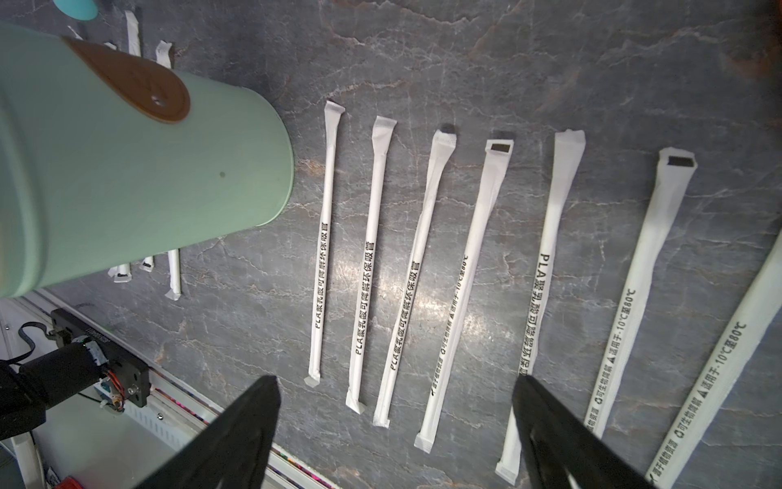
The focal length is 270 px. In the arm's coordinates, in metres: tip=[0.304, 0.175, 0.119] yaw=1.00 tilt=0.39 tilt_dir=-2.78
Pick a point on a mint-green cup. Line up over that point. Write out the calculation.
Mint-green cup: at (120, 187)
Where the gripper would land: (442, 279)
Gap right in the image ~ -0.125 m
Gap up in the image ~ 0.063 m
Image right, in the arm's axes = (cos(yaw), sin(yaw)) = (cos(1.00), sin(1.00)) = (0.540, 0.841)
Image up, in the arm's axes = (-sin(yaw), cos(yaw)) = (-0.841, 0.540)
Move = gap right * image right + gap up * image up = -0.125 * (0.540, 0.841) + 0.063 * (-0.841, 0.540) = (-0.120, -0.071) m
Goal = tip + move = (0.304, 0.175) + (-0.120, -0.071) = (0.184, 0.104) m
Length of the move = sqrt((-0.120)**2 + (-0.071)**2) = 0.139 m
Lined up already (within 0.02 m)? 0.139 >= 0.02, so no
